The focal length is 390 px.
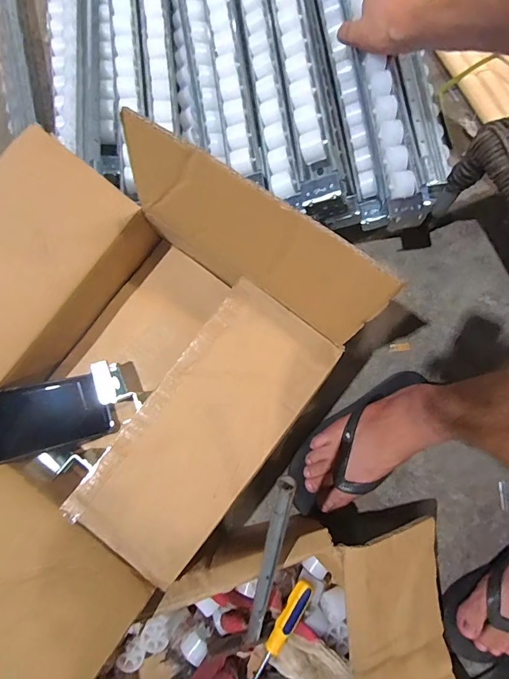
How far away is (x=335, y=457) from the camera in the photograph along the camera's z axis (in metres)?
0.523

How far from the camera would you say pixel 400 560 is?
0.452 meters

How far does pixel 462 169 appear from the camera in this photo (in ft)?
1.603

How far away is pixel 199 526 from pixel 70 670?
15.3 centimetres

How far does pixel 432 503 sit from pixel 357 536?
12.2 cm

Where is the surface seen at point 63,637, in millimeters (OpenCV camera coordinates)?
(-171, 267, 349)

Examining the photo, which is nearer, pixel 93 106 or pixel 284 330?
pixel 284 330

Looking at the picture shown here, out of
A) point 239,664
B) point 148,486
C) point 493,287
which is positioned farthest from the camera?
point 493,287

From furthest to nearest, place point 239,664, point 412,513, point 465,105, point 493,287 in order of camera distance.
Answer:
point 465,105 → point 493,287 → point 412,513 → point 239,664

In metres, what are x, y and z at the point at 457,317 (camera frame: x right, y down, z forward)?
(0.311, -0.034, 0.604)

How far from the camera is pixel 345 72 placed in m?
0.579

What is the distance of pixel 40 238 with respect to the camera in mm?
427

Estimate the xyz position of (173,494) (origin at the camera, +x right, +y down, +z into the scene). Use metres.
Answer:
(-0.086, 0.164, 0.415)

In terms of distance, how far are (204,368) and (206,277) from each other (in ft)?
0.454

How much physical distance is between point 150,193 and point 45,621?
0.412m

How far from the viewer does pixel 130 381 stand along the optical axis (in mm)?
500

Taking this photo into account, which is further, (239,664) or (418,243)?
(418,243)

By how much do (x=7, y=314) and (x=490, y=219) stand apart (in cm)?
69.1

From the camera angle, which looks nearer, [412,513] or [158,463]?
[158,463]

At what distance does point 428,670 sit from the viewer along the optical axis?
1.517ft

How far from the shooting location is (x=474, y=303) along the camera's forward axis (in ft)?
1.998

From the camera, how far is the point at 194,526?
40.8 centimetres

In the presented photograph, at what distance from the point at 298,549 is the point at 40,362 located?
1.203 feet
